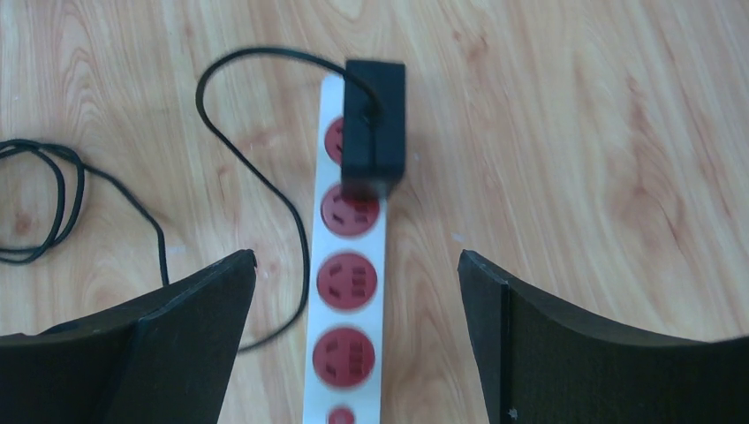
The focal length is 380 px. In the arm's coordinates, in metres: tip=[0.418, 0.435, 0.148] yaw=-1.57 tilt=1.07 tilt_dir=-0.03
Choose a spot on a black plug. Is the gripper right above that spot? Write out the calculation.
Black plug: pixel (373, 162)
Spot straight below the gripper: (353, 270)
Gap right in the image: about 0.008 m
Gap up in the image: about 0.046 m
Image right, in the arm's axes = (cos(yaw), sin(yaw)) = (cos(-1.57), sin(-1.57)) = (0.001, -1.000)
Image up, in the arm's axes = (-sin(yaw), cos(yaw)) = (1.000, 0.001)
Move = gap right * image right + gap up * image up = 0.008 * (0.001, -1.000) + 0.046 * (1.000, 0.001) = (0.046, -0.008) m
Target = tip + move = (0.418, 0.435) + (0.046, -0.008) = (0.464, 0.427) m
Length of the move = sqrt(0.046^2 + (-0.008)^2) = 0.047 m
Lined up (within 0.02 m)? 0.047 >= 0.02, so no
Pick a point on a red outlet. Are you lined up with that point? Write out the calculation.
Red outlet: pixel (344, 349)
Spot straight below the gripper: (353, 270)
Gap right in the image: about -0.004 m
Gap up in the image: about -0.046 m
Image right, in the arm's axes = (cos(yaw), sin(yaw)) = (cos(-1.57), sin(-1.57)) = (0.001, -1.000)
Image up, in the arm's axes = (-sin(yaw), cos(yaw)) = (1.000, 0.001)
Move = gap right * image right + gap up * image up = -0.004 * (0.001, -1.000) + (-0.046) * (1.000, 0.001) = (-0.046, 0.004) m
Target = tip + move = (0.418, 0.435) + (-0.046, 0.004) = (0.372, 0.439) m
Length of the move = sqrt((-0.046)^2 + 0.004^2) = 0.046 m
Lined up (within 0.02 m)? 0.046 >= 0.02, so no
